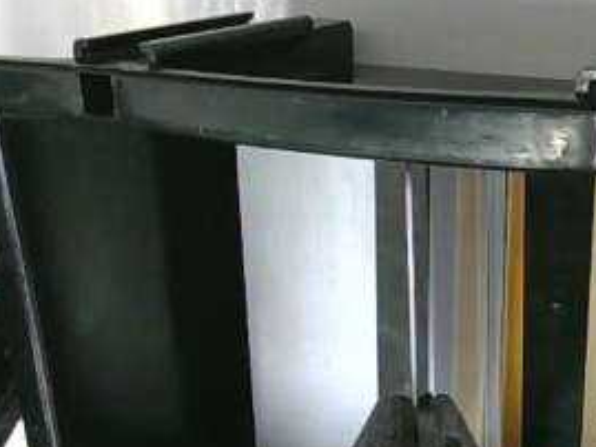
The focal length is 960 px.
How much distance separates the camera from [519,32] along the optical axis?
0.657 feet

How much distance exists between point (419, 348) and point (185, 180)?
0.065 metres

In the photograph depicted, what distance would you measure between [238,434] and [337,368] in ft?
0.123

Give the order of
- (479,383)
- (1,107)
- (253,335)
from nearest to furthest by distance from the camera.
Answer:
1. (1,107)
2. (479,383)
3. (253,335)

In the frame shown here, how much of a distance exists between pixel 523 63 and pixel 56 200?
3.89 inches

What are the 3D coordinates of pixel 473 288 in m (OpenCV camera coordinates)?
(0.036, 0.013, 0.192)

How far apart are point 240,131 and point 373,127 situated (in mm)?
24

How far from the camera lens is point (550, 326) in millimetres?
202

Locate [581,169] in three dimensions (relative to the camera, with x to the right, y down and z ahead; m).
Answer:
(0.036, -0.007, 0.117)

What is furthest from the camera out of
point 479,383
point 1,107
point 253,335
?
point 253,335

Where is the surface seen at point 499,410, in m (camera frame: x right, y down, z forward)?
(0.044, 0.041, 0.203)

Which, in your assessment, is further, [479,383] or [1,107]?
[479,383]

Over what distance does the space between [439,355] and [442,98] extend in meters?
0.082

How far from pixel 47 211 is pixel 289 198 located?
0.056m

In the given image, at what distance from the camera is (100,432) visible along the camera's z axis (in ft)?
0.695

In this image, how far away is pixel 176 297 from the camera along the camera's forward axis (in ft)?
0.732

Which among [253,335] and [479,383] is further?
[253,335]

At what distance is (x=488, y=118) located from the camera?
0.405ft

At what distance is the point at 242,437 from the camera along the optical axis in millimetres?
249

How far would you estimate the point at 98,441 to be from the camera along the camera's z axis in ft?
0.693

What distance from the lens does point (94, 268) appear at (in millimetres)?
204

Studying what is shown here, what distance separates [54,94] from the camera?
0.557 feet
